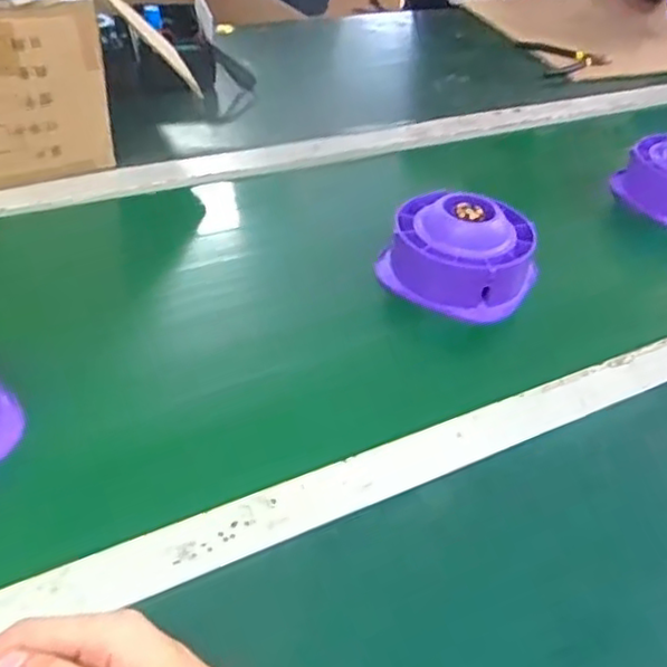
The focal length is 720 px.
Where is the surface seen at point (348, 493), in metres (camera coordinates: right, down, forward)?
(0.011, 0.102, 0.462)

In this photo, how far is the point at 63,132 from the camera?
70.8cm

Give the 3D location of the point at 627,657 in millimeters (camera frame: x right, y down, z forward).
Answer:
(161, 177, 385)

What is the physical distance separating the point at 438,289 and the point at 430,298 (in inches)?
0.44

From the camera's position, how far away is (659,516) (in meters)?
0.456

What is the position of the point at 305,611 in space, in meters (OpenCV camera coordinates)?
(-0.014, 0.153, 0.397)

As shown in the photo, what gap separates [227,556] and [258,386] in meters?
0.893

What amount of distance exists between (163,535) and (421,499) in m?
0.162

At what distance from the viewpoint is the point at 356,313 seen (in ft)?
5.025

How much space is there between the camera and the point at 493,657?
0.382 meters

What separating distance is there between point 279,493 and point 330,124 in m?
1.112

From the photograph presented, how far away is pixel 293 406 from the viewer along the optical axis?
1333 millimetres

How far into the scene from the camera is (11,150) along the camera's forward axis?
2.267 ft

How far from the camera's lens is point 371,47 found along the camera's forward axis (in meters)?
1.349

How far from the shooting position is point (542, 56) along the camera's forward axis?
1.118 meters

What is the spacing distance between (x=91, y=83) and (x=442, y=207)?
0.353 metres

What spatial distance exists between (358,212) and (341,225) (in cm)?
4.3

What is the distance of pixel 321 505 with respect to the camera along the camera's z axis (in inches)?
17.95
